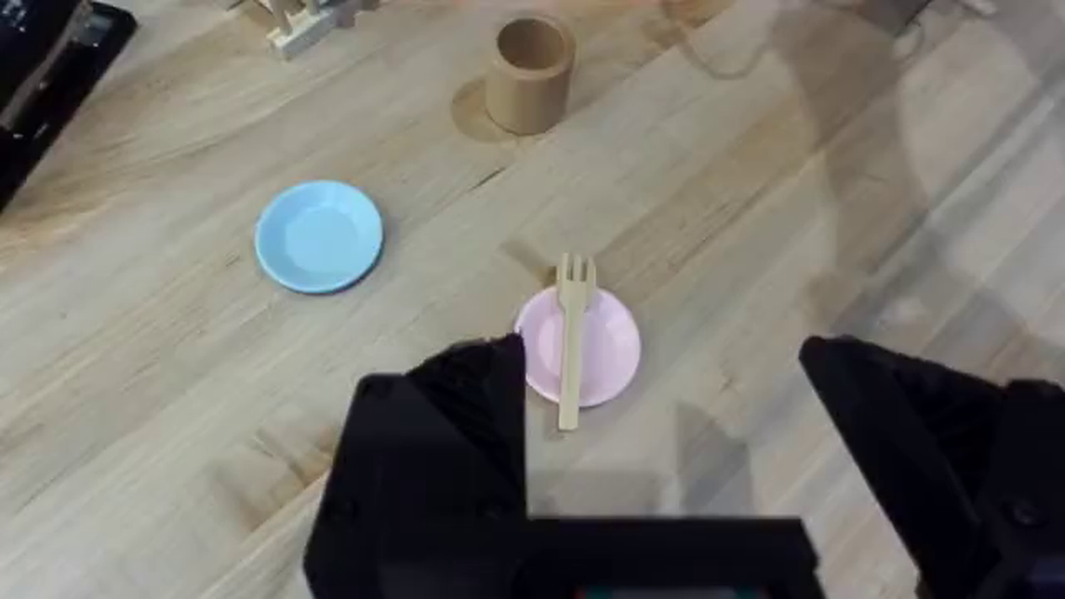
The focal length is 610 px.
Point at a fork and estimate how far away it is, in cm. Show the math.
Position in the image: (571, 338)
Opposite edges: (576, 255), (576, 428)
Apparent size = 428 - 255 = 173 px
Real size ≈ 11.1 cm
Distance from the camera = focal length * real size / apparent size = 610 * 11.1 / 173 = 39.1 cm
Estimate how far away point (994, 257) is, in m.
0.43
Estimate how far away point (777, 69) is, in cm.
47.6
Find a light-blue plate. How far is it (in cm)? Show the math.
Position in the image: (320, 237)
Opposite edges: (253, 237), (383, 237)
Apparent size = 383 - 253 = 130 px
Real size ≈ 8.0 cm
Distance from the camera = focal length * real size / apparent size = 610 * 8.0 / 130 = 37.5 cm
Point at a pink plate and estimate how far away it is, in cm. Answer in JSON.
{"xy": [603, 348], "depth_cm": 37.9}
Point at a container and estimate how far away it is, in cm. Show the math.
Position in the image: (533, 74)
Opposite edges: (491, 67), (569, 82)
Apparent size = sqrt((569 - 491)^2 + (82 - 67)^2) = 79 px
Real size ≈ 5.3 cm
Distance from the camera = focal length * real size / apparent size = 610 * 5.3 / 79 = 40.9 cm
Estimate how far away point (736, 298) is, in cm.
40.4
